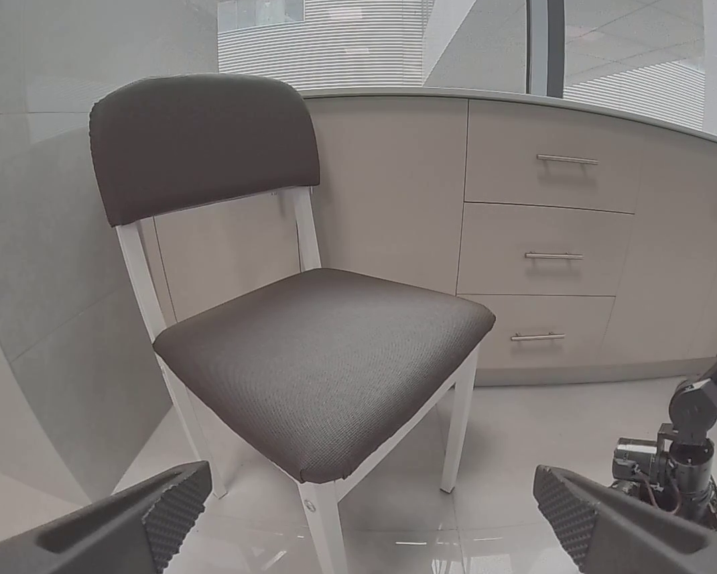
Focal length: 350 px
(1) How much distance separates the camera from the spot at pixel (486, 60)? (in millimeters)
Solution: 1005
(2) Find the depth of the spot at pixel (320, 374). (in millimeters)
Solution: 354
(3) Tell me if the spot at pixel (415, 38) is farther away than the spot at pixel (485, 440).
Solution: Yes.
(4) How far away does the spot at pixel (322, 210) sit from the point where this was shot? (in millimeters)
Solution: 771
